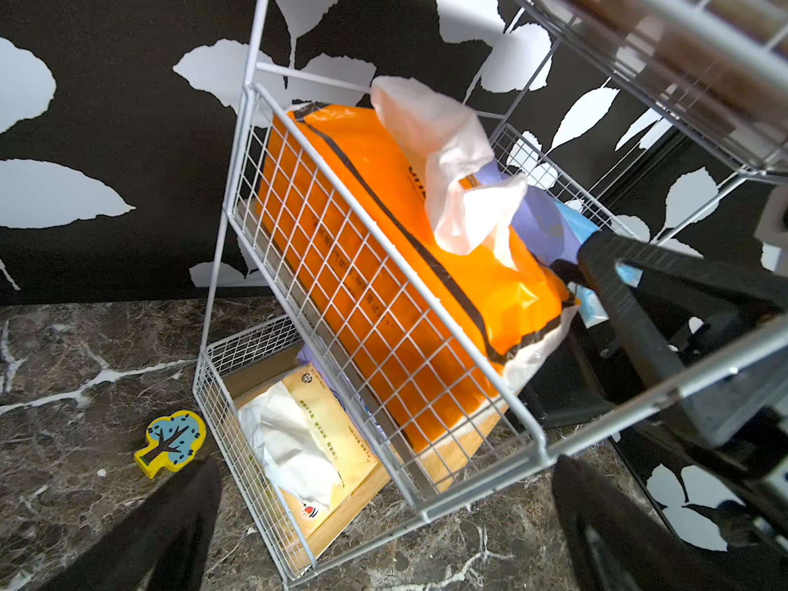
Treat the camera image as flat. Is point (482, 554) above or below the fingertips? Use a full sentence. Point (482, 554) appears below the fingertips in the camera image.
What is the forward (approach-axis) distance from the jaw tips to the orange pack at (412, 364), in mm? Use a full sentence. Along the tool axis, the orange pack at (412, 364) sits beyond the tool tip by 65 mm.
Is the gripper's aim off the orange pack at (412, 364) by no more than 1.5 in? yep
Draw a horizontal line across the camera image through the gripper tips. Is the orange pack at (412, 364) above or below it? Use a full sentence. The orange pack at (412, 364) appears above the gripper tips in the camera image.
